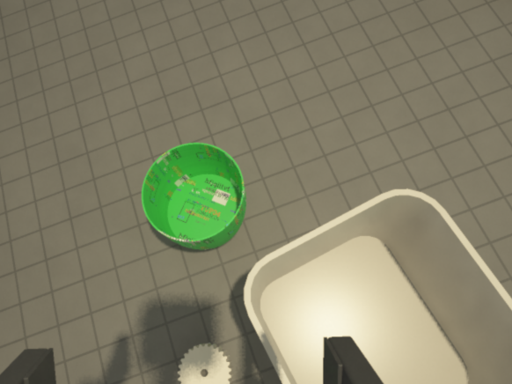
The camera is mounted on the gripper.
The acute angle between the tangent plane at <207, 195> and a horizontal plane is 0°.
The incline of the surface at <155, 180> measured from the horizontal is 88°.
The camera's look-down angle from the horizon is 71°.
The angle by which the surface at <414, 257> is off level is 90°.
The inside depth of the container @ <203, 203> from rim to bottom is 0.057 m.
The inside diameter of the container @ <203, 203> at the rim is 0.082 m.
